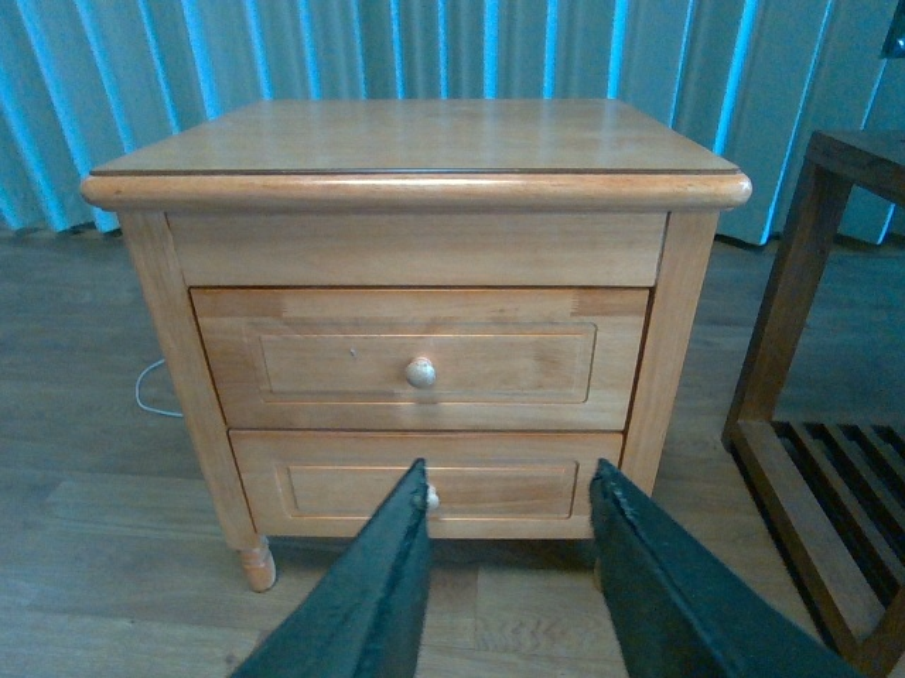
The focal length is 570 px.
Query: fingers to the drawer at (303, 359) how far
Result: 0.403 m
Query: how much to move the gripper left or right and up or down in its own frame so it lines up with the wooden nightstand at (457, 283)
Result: left: 0.006 m; down: 0.108 m
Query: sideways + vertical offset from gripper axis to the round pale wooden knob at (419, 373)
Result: left: 0.037 m; down: 0.182 m
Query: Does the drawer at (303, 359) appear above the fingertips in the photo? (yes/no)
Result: yes
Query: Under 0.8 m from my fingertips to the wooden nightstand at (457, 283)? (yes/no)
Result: yes
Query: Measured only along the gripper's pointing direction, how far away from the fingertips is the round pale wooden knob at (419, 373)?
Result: 0.314 m
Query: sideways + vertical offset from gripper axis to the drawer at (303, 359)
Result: left: 0.137 m; down: 0.181 m
